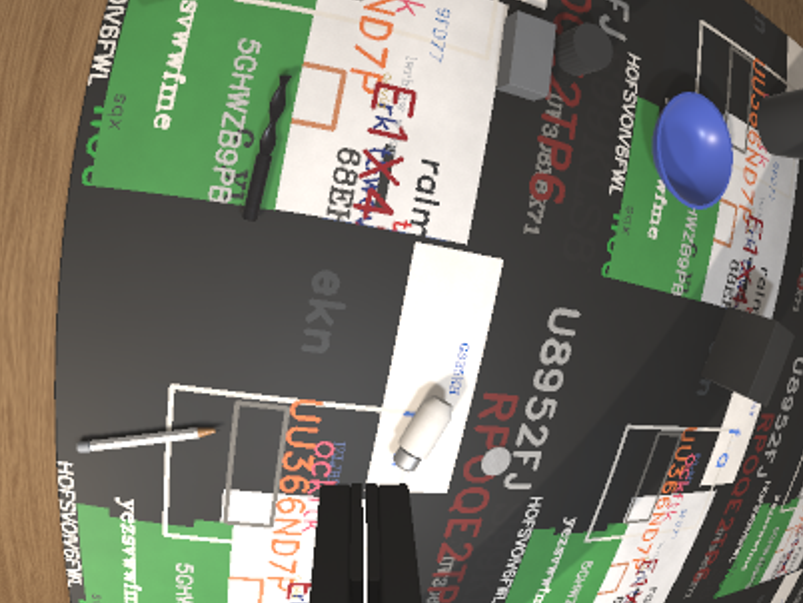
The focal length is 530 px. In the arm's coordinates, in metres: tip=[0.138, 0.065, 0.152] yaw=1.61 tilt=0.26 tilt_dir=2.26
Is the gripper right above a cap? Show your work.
Cap: at (584, 50)
Going straight down, the gripper lands at: (288, 311)
Offset right in the picture: about 0.189 m
Offset up in the picture: about 0.171 m
Picture right, in the arm's axes = (cos(yaw), sin(yaw)) = (cos(1.61), sin(1.61)) = (-0.039, 0.999)
Picture up, in the arm's axes = (-sin(yaw), cos(yaw)) = (-0.999, -0.039)
Move = offset right * picture right + offset up * picture up = 0.189 * (-0.039, 0.999) + 0.171 * (-0.999, -0.039) = (-0.178, 0.182) m
Goal = tip + move = (0.138, 0.065) + (-0.178, 0.182) = (-0.040, 0.247) m
Length of the move = sqrt((-0.178)^2 + 0.182^2) = 0.255 m
Lined up (within 0.02 m)? 0.255 >= 0.02, so no
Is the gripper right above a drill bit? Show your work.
Drill bit: at (264, 154)
Going straight down, the gripper lands at: (288, 311)
Offset right in the picture: about -0.012 m
Offset up in the picture: about 0.094 m
Picture right, in the arm's axes = (cos(yaw), sin(yaw)) = (cos(1.61), sin(1.61)) = (-0.039, 0.999)
Picture up, in the arm's axes = (-sin(yaw), cos(yaw)) = (-0.999, -0.039)
Move = offset right * picture right + offset up * picture up = -0.012 * (-0.039, 0.999) + 0.094 * (-0.999, -0.039) = (-0.093, -0.016) m
Goal = tip + move = (0.138, 0.065) + (-0.093, -0.016) = (0.045, 0.049) m
Length of the move = sqrt((-0.093)^2 + (-0.016)^2) = 0.094 m
Lined up (within 0.02 m)? 0.094 >= 0.02, so no
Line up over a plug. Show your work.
Plug: at (422, 432)
Going straight down, the gripper lands at: (288, 311)
Offset right in the picture: about 0.080 m
Offset up in the picture: about -0.078 m
Picture right, in the arm's axes = (cos(yaw), sin(yaw)) = (cos(1.61), sin(1.61)) = (-0.039, 0.999)
Picture up, in the arm's axes = (-sin(yaw), cos(yaw)) = (-0.999, -0.039)
Move = offset right * picture right + offset up * picture up = 0.080 * (-0.039, 0.999) + (-0.078) * (-0.999, -0.039) = (0.075, 0.083) m
Goal = tip + move = (0.138, 0.065) + (0.075, 0.083) = (0.213, 0.148) m
Length of the move = sqrt(0.075^2 + 0.083^2) = 0.112 m
Lined up already (within 0.02 m)? 0.112 >= 0.02, so no
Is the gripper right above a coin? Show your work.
Coin: at (496, 460)
Going straight down, the gripper lands at: (288, 311)
Offset right in the picture: about 0.144 m
Offset up in the picture: about -0.118 m
Picture right, in the arm's axes = (cos(yaw), sin(yaw)) = (cos(1.61), sin(1.61)) = (-0.039, 0.999)
Picture up, in the arm's axes = (-sin(yaw), cos(yaw)) = (-0.999, -0.039)
Move = offset right * picture right + offset up * picture up = 0.144 * (-0.039, 0.999) + (-0.118) * (-0.999, -0.039) = (0.112, 0.148) m
Goal = tip + move = (0.138, 0.065) + (0.112, 0.148) = (0.250, 0.213) m
Length of the move = sqrt(0.112^2 + 0.148^2) = 0.186 m
Lined up (within 0.02 m)? 0.186 >= 0.02, so no
